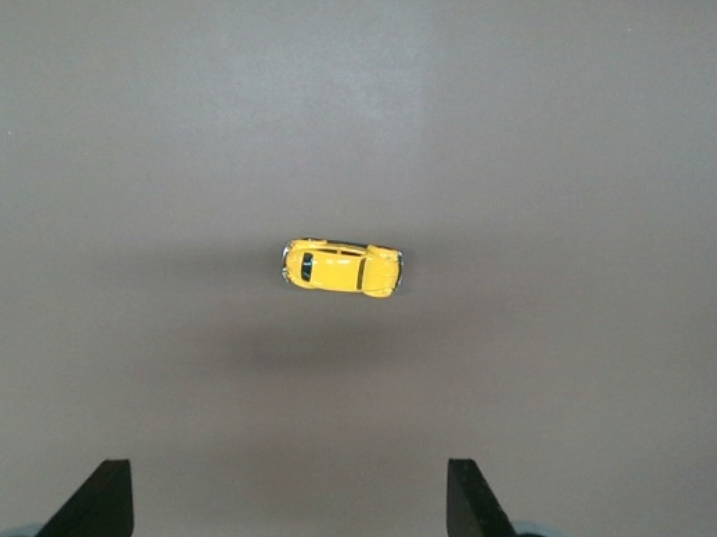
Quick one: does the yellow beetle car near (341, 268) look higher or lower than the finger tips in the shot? Higher.
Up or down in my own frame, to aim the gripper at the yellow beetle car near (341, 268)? Up.
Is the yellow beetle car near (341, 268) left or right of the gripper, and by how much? Right by 2.5 centimetres.
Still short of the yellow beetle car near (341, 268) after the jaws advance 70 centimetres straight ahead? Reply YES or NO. NO.
